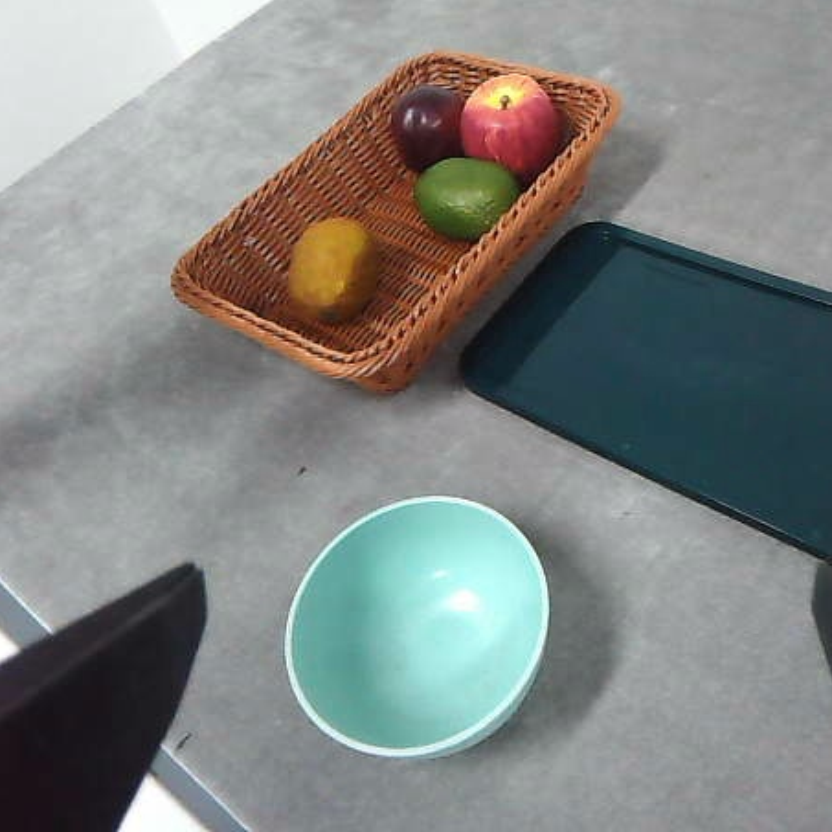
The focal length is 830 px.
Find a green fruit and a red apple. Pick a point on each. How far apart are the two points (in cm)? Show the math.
Green fruit: pixel (467, 197), depth ≈ 54.1 cm
Red apple: pixel (511, 122), depth ≈ 55.4 cm
Difference in the image plane ≈ 6.0 cm
Depth difference = 55.4 - 54.1 = 1.3 cm
Distance = √(difference in the image plane² + depth difference²) = √(6.0² + 1.3²) = 6.1 cm
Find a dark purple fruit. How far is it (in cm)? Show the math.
Location: (430, 125)
Edges: (393, 127), (458, 127)
Size in the image = 458 - 393 = 65 px
Physical size ≈ 4.9 cm
Depth = focal length × physical size / size in the image = 830 × 4.9 / 65 = 62.6 cm
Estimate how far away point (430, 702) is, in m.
0.396
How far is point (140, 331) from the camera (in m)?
0.605
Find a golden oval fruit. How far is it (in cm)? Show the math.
Location: (333, 267)
Edges: (328, 324), (341, 217)
Size in the image = √((341 - 328)² + (324 - 217)²) = 108 px
Physical size ≈ 7.2 cm
Depth = focal length × physical size / size in the image = 830 × 7.2 / 108 = 55.3 cm
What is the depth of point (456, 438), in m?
0.494
